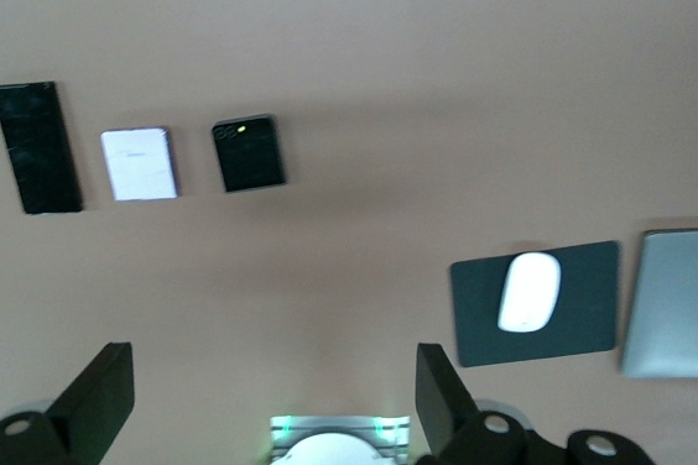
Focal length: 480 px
Camera-to-slab located at [36, 147] range? A rough figure will do. Say it as you would aloud.
Twenty-two inches.
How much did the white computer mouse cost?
Can't tell from the photo
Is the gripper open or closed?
It is open
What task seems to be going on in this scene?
The gripper seems to be working over a table of flat gadgets, perhaps to pick up or arrange them.
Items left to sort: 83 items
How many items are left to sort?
There are 83 items left to sort.
